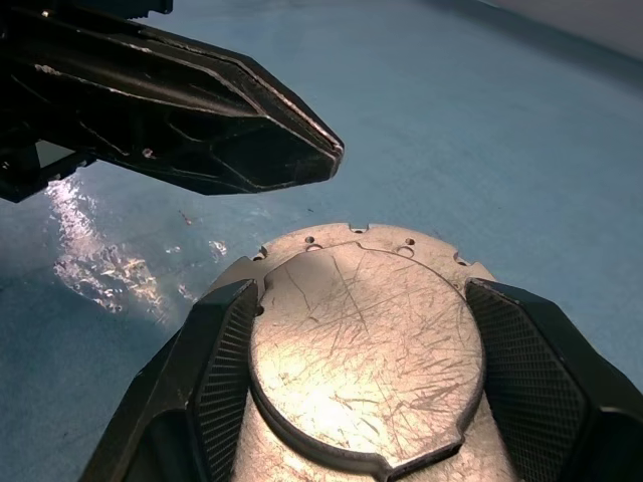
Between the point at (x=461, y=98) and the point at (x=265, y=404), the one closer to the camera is the point at (x=265, y=404).
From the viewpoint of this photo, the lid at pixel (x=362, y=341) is 4 inches away.
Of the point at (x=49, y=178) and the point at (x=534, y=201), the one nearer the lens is the point at (x=49, y=178).
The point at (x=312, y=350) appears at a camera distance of 3 inches.
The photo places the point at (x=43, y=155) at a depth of 4 inches.
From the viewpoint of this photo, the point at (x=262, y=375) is 3 inches away.
